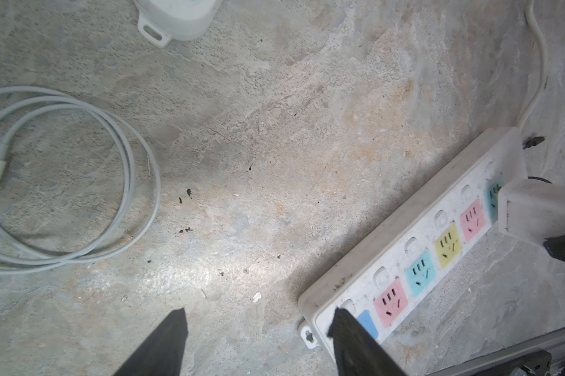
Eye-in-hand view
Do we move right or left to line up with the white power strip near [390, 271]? right
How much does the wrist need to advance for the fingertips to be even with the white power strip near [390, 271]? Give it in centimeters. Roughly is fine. 9 cm
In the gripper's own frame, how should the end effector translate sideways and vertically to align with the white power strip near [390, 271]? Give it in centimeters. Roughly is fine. right 11 cm; down 7 cm
